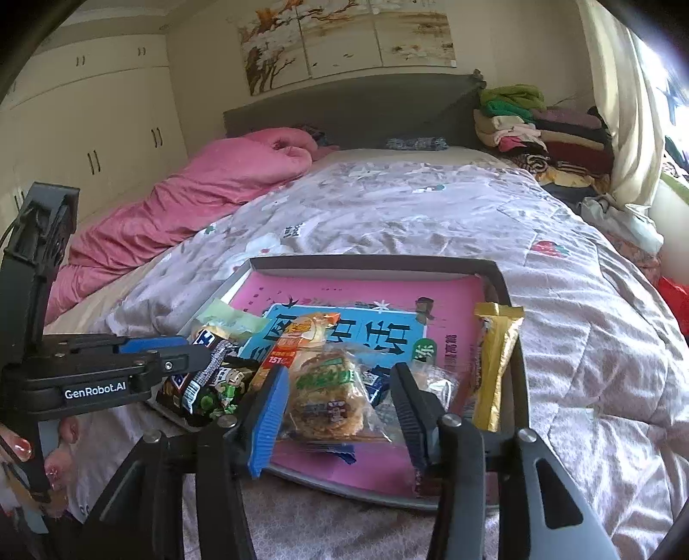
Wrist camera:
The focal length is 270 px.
From this vantage point, how far off is the point at (266,112), in cm?
177.5 centimetres from the camera.

From this vantage point, how far off is the point at (277,326), in cm?
26.7 centimetres from the camera.

From this vantage point, how far off is the point at (130,185), in cm?
168.3 centimetres from the camera.

